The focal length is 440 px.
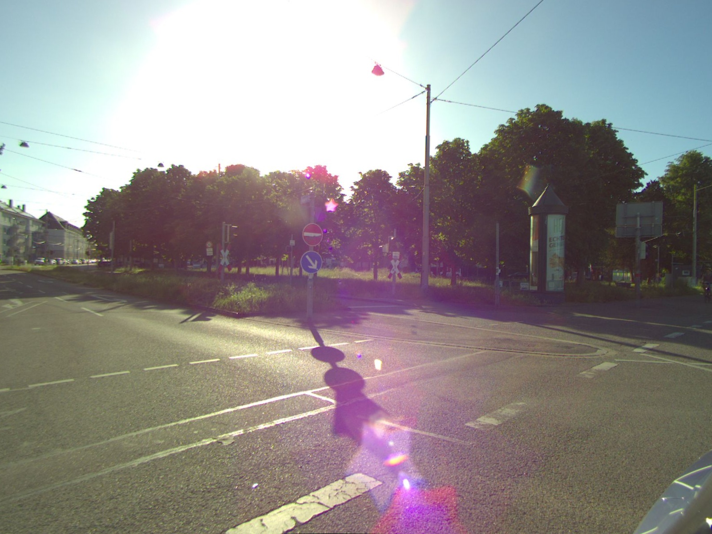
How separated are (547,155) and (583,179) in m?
2.62

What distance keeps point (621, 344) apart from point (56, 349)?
35.1ft

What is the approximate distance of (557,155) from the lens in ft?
95.4

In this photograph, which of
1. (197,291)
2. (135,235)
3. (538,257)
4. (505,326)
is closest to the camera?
(505,326)

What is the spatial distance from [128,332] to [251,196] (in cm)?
2780

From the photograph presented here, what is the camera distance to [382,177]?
37.5 m

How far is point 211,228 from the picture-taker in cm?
3588

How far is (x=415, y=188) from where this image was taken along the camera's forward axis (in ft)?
93.1

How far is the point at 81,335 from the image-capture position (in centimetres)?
915

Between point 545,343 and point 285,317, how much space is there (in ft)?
21.5

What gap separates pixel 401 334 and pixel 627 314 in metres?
11.3

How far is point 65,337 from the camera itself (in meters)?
8.79

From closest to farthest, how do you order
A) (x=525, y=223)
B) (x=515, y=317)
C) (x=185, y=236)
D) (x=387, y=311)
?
(x=515, y=317) < (x=387, y=311) < (x=525, y=223) < (x=185, y=236)

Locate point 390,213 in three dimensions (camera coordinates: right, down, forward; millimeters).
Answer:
(2228, -3317, 28805)

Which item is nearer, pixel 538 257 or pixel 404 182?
pixel 538 257

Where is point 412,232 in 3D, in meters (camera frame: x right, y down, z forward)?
(3.58, -2.16, 28.57)

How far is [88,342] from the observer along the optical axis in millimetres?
8273

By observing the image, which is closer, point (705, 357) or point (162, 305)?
point (705, 357)

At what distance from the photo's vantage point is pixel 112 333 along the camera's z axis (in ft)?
31.0

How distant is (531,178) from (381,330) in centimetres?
2285

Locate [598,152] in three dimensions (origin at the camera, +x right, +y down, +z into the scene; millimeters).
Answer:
(15621, -7114, 29325)

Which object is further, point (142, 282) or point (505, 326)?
point (142, 282)

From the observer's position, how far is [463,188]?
3605 cm
